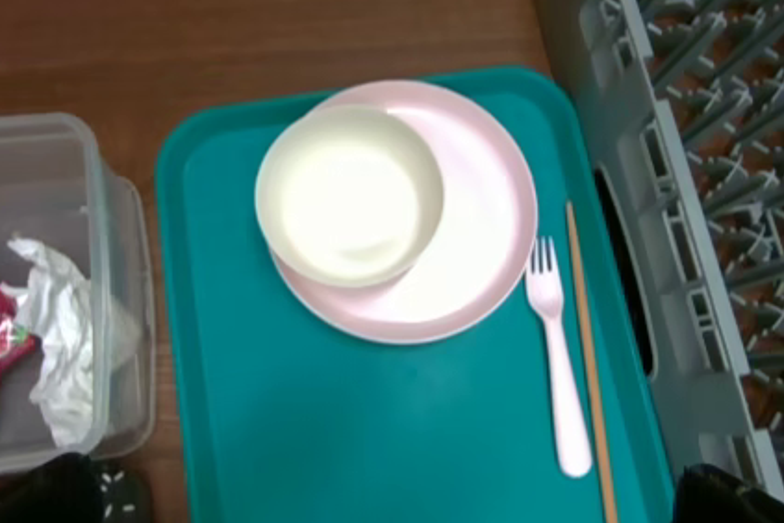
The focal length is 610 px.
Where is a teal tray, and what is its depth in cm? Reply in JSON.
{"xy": [380, 492], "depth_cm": 38.9}
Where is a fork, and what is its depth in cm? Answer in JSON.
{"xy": [542, 280], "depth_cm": 41.6}
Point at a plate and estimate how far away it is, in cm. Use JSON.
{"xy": [417, 308], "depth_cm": 41.0}
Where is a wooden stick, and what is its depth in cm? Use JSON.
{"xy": [575, 243], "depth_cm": 42.6}
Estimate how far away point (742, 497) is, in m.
0.08
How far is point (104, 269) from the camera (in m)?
0.31
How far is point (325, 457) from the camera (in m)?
0.39
